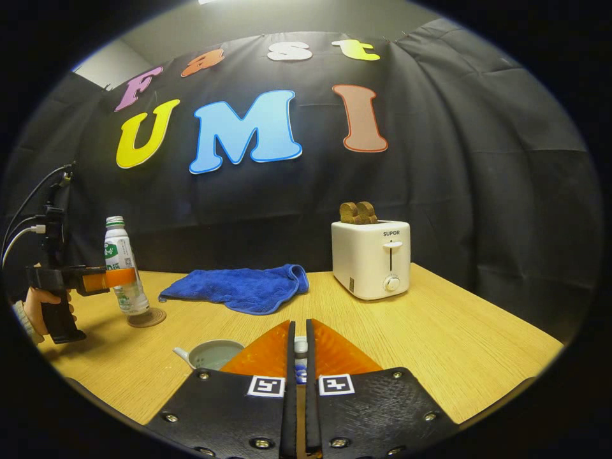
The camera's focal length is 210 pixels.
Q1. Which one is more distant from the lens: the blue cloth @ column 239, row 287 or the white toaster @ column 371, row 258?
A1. blue cloth

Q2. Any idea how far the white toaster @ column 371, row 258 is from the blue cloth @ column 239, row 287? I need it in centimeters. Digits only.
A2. 31

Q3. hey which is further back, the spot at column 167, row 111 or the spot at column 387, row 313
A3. spot at column 167, row 111

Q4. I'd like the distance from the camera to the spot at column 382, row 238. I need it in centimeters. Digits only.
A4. 36

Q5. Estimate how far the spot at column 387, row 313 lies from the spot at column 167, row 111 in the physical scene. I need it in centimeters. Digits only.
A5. 98

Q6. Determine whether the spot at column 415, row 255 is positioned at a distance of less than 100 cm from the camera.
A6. Yes.

